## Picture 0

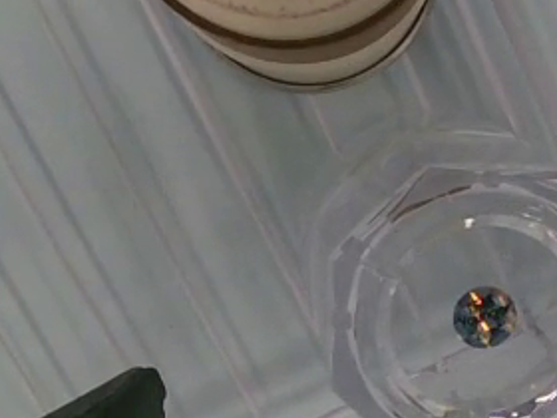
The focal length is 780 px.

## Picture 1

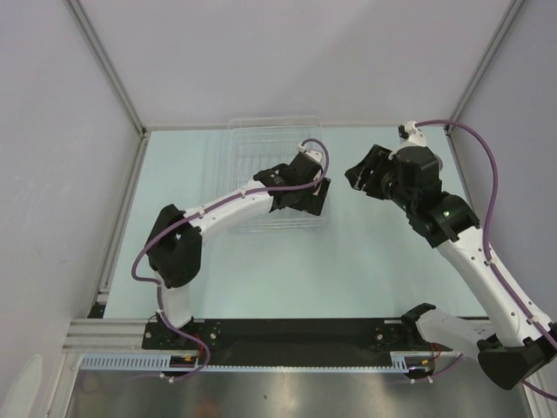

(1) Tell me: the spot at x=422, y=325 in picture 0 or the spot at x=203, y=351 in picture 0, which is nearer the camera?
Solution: spot at x=422, y=325 in picture 0
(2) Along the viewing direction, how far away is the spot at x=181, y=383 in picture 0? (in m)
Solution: 0.269
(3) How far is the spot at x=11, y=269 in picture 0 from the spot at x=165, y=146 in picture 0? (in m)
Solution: 0.067
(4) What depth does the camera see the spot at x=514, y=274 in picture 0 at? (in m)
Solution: 0.150
